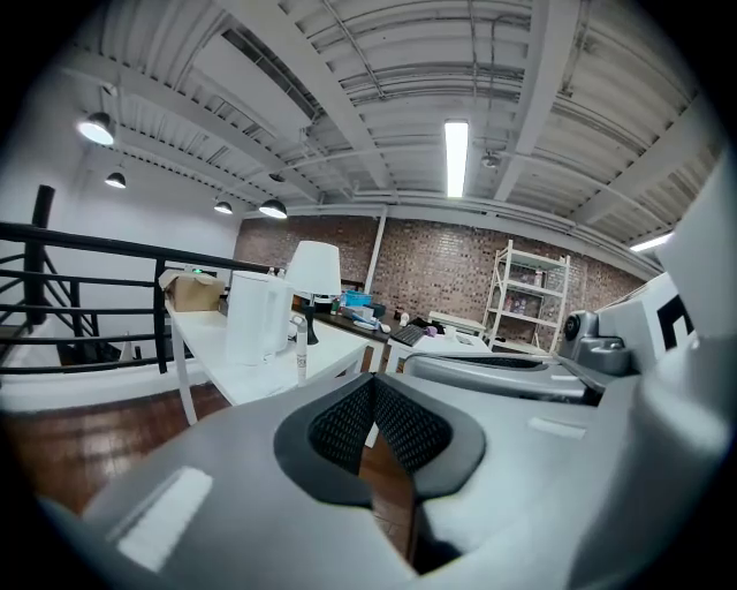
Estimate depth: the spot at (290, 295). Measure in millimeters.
379

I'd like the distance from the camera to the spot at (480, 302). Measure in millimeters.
2679

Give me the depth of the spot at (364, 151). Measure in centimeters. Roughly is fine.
182

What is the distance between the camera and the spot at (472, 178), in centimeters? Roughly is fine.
223

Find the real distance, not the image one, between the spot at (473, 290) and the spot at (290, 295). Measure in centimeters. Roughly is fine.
306

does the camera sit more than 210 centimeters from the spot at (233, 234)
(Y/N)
Y

